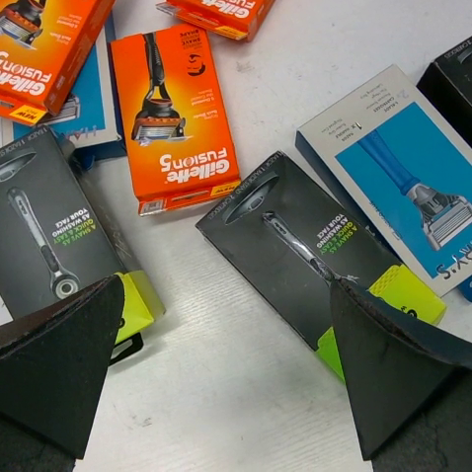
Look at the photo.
With respect to the black-and-lime pack at (283, 232), the fingertips show up on the left side of the frame.
The way the orange razor pack at (235, 18) must go, vertically in the frame, to land at the black-and-lime pack at (283, 232) is down.
